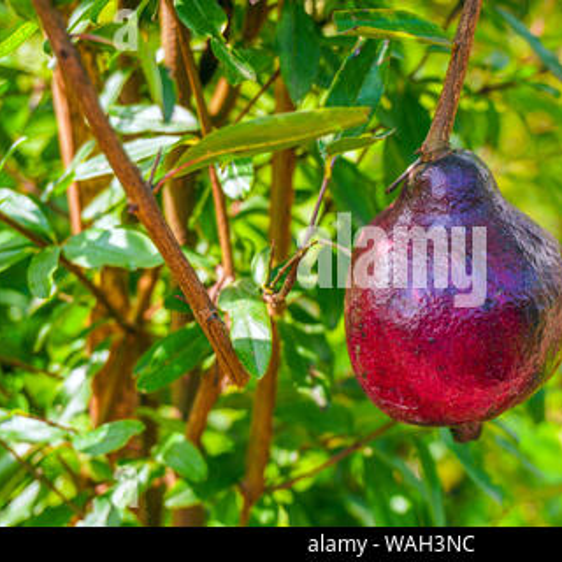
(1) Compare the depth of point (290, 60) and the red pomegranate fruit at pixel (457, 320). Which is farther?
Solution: Of the pair point (290, 60) and the red pomegranate fruit at pixel (457, 320), the one farther out is point (290, 60).
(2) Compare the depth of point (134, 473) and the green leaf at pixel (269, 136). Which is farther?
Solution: Of the pair point (134, 473) and the green leaf at pixel (269, 136), the one farther out is point (134, 473).
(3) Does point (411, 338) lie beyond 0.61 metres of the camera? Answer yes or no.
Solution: no
